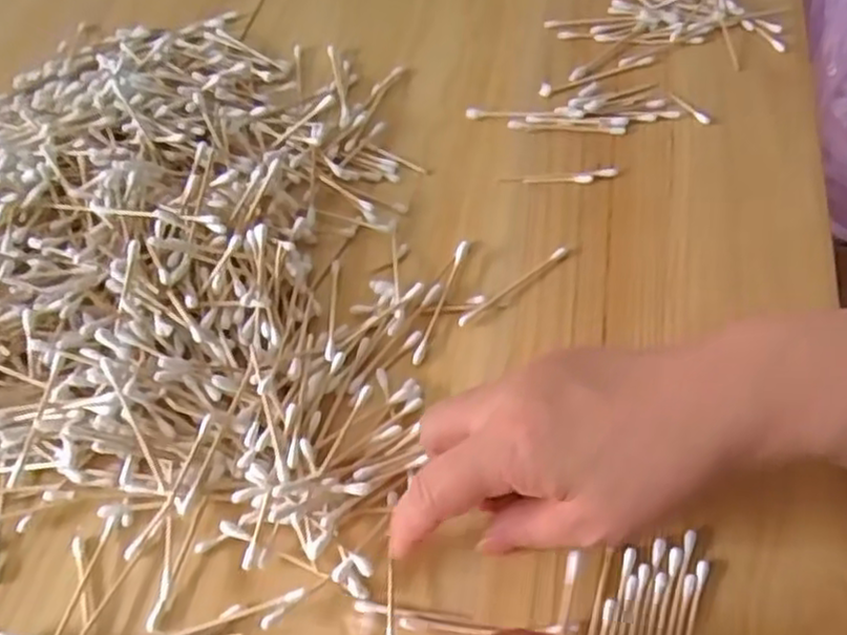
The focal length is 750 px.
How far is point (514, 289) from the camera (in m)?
0.398
